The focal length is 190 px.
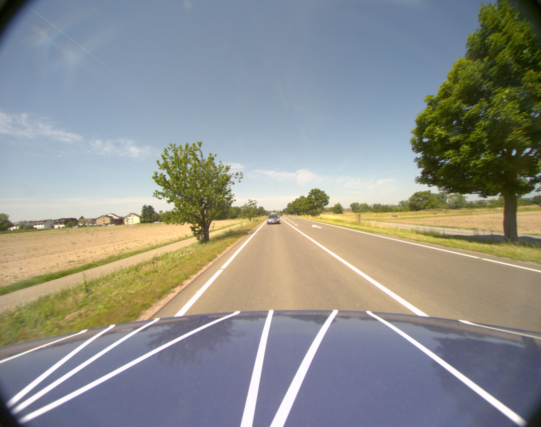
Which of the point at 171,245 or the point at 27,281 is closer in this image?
the point at 27,281

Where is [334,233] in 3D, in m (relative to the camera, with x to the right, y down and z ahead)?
(4.66, 1.34, 13.98)

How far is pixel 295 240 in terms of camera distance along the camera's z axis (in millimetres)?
11387

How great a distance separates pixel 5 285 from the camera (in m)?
9.56

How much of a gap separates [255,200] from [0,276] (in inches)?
1539

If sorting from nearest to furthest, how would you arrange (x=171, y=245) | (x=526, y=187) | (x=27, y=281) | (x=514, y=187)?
(x=514, y=187) → (x=526, y=187) → (x=27, y=281) → (x=171, y=245)

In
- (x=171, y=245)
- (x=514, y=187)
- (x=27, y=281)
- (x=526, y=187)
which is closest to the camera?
(x=514, y=187)

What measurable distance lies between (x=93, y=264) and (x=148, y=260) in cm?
391

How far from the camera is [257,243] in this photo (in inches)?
426

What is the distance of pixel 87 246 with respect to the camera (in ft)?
72.2

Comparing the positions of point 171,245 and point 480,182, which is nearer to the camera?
point 480,182

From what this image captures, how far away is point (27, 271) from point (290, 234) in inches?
672

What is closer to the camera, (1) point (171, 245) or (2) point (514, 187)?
(2) point (514, 187)

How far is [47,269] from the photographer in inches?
483

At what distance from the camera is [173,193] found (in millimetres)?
13093

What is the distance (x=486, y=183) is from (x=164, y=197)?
17389 millimetres

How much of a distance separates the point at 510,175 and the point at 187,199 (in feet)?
53.9

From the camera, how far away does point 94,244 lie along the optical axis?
23.7 m

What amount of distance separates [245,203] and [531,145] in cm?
4326

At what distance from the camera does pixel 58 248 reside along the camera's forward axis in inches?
850

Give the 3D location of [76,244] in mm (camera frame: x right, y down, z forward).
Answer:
(-24999, 3699, 24382)

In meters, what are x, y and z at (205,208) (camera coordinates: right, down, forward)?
(-4.79, -0.52, 13.80)

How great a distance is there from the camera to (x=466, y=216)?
113 ft
